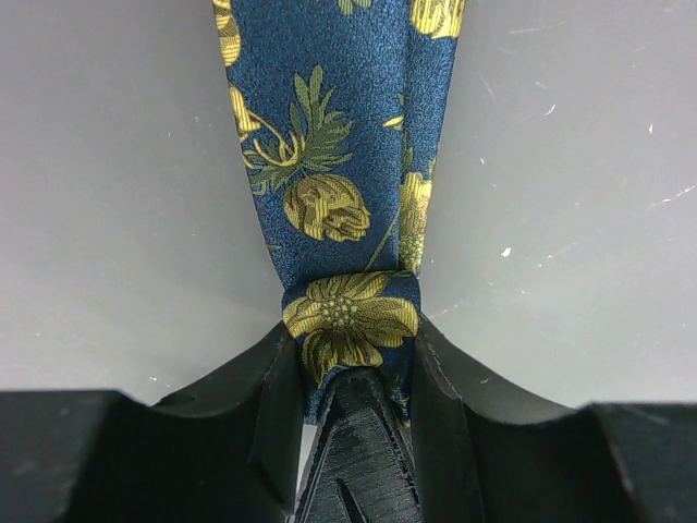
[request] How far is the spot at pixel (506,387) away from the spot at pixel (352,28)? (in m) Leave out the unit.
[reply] 0.071
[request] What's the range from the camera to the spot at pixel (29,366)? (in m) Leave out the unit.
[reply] 0.181
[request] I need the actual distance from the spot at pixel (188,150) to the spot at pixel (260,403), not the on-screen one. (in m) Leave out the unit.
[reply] 0.067
